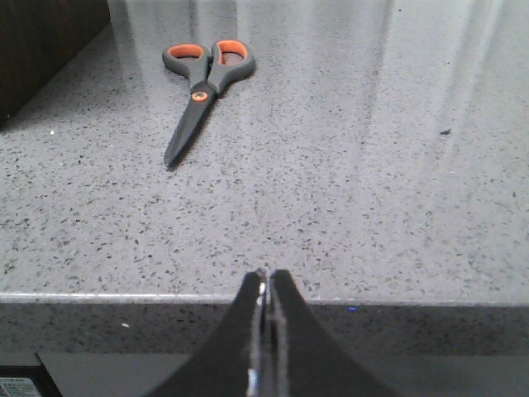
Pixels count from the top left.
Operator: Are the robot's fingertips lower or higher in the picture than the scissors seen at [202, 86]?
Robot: lower
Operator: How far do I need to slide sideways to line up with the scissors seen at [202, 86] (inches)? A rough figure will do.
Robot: left 2 inches
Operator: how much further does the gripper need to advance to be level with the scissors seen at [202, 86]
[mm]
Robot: 214 millimeters
